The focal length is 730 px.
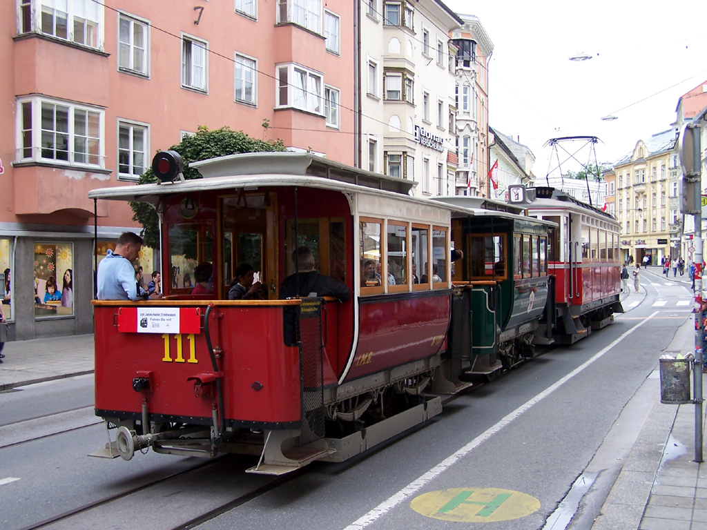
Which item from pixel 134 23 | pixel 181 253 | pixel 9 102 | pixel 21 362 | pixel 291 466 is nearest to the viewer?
pixel 291 466

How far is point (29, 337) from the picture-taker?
60.8 ft

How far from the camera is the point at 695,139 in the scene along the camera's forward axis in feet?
23.2

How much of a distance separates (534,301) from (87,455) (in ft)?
30.1

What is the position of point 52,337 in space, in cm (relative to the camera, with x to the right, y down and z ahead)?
(-783, 188, 1912)

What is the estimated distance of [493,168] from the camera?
37.3 meters

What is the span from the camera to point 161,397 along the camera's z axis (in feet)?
20.3

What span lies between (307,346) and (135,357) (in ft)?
4.87

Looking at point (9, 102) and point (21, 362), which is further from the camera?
point (9, 102)

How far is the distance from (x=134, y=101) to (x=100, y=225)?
3743mm

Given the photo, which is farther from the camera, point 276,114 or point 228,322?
point 276,114

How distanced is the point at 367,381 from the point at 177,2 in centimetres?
1856

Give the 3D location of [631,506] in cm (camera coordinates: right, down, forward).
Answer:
(212, 184, 560)

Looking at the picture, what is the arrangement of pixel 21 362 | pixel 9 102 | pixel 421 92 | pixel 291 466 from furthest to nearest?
pixel 421 92 > pixel 9 102 > pixel 21 362 > pixel 291 466

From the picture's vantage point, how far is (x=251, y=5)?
25.5m

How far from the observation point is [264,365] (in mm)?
5758

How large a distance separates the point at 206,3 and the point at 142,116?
4.86m

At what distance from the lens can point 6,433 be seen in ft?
28.6

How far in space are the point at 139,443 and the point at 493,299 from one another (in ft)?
21.1

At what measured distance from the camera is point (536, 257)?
1405cm

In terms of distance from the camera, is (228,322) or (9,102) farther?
(9,102)

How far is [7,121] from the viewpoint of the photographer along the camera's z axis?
17781 millimetres

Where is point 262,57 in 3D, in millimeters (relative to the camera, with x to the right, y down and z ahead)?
(-3210, -7336, 25953)
